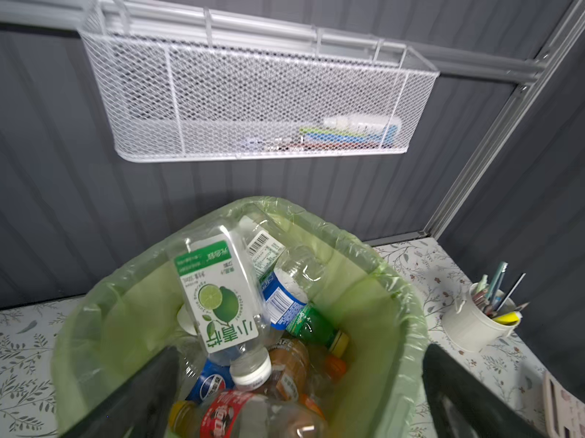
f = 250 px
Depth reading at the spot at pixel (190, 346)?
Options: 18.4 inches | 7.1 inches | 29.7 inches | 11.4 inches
11.4 inches
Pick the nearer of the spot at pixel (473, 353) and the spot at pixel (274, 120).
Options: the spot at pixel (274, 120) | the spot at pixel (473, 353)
the spot at pixel (274, 120)
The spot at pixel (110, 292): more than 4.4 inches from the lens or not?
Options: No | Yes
Yes
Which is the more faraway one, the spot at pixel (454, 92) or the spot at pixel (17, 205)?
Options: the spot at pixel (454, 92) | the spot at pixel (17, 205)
the spot at pixel (454, 92)
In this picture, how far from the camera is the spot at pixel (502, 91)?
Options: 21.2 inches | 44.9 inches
21.2 inches
